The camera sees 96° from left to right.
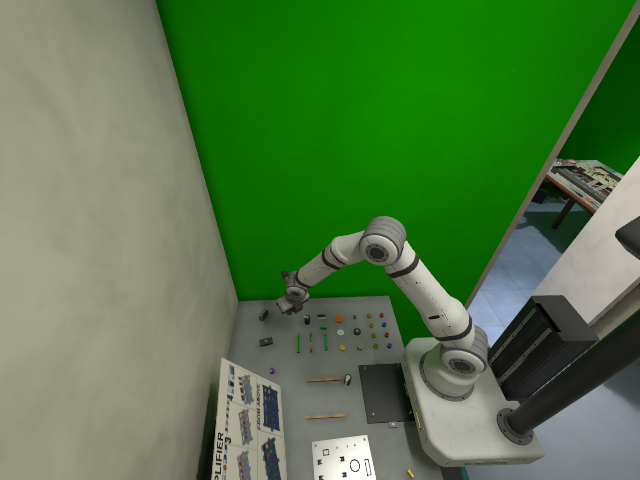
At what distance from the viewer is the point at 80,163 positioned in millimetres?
407

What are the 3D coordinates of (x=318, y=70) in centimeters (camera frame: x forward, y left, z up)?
(73.8, 0.4, 43.4)

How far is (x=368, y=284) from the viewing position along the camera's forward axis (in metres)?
1.31

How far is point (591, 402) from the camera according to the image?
5.950 ft

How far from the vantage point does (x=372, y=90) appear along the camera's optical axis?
2.548 feet

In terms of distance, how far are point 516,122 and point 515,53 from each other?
7.60 inches

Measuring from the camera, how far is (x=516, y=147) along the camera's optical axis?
909 millimetres

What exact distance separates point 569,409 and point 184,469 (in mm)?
2208

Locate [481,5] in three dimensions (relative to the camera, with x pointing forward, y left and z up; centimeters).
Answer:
(67.1, -37.5, 54.5)

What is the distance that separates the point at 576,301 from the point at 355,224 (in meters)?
1.89

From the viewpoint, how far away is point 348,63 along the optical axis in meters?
0.73

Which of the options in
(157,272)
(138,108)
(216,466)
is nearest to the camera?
(138,108)

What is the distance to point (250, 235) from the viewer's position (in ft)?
3.54

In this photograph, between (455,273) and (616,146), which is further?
(616,146)

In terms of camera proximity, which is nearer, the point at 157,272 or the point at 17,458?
the point at 17,458

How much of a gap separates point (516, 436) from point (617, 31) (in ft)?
3.51

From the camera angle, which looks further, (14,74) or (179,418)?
(179,418)

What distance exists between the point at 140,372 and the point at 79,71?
1.651 ft

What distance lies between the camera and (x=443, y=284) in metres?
1.34

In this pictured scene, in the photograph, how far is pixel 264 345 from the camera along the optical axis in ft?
3.78

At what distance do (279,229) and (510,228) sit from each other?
91.0 centimetres

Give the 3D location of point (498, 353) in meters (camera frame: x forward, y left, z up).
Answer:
(0.895, -0.553, -0.352)

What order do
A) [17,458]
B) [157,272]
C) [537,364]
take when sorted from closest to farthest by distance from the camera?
[17,458] → [157,272] → [537,364]
